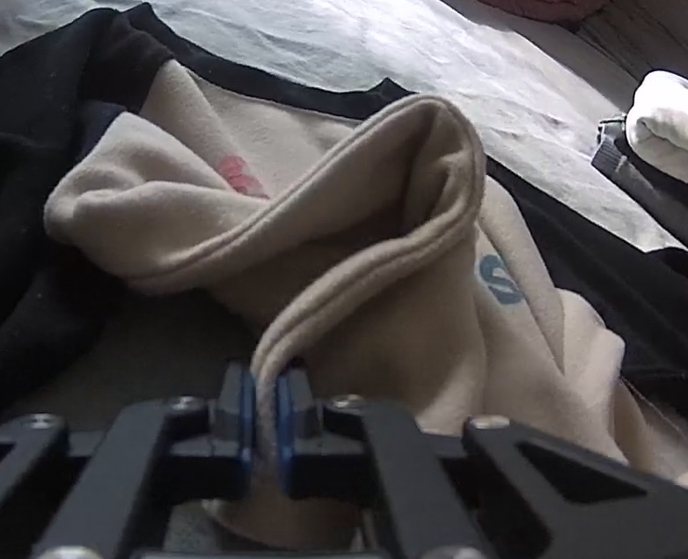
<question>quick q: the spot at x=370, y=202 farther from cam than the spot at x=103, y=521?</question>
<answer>Yes.</answer>
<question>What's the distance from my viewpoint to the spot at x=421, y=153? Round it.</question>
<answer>7in.</answer>
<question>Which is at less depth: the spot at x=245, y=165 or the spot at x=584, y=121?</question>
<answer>The spot at x=245, y=165.</answer>
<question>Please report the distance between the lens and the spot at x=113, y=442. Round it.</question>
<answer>3in.</answer>
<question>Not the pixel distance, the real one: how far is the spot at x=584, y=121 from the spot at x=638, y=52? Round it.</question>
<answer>21in.</answer>
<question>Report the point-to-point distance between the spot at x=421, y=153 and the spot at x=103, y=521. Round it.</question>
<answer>5in.</answer>
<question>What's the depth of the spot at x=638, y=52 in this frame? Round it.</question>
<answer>40in.</answer>
